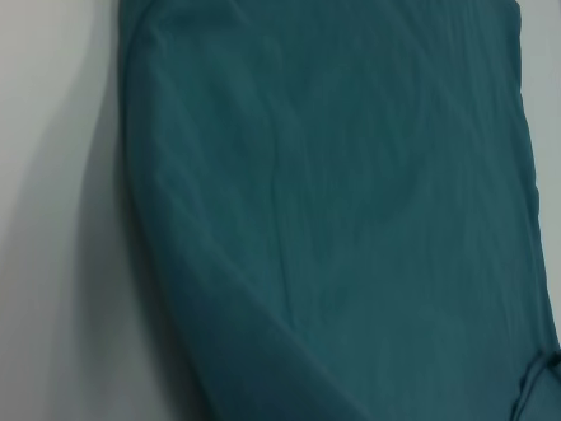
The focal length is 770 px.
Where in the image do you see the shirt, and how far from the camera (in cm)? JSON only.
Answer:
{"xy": [363, 213], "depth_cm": 36.0}

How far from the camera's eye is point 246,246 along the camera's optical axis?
262 mm

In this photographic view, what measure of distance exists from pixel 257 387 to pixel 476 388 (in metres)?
0.27

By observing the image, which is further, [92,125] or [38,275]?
[92,125]

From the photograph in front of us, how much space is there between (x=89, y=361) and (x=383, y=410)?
0.17 metres

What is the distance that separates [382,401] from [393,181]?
12.1 centimetres

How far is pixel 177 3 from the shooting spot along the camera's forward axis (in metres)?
0.25

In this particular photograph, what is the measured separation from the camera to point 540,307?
1.964 feet

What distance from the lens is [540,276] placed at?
623 mm

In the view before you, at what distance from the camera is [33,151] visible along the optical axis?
19.3 cm

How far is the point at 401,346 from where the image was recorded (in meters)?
0.36

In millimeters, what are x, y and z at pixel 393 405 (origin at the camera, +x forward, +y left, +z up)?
(343, -49, -85)

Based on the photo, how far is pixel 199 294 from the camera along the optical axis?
8.43 inches

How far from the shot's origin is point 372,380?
329mm

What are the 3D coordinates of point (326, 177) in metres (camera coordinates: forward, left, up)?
(0.334, -0.020, 0.014)

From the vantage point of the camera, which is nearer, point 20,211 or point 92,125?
point 20,211

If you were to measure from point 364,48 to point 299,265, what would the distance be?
0.17 m
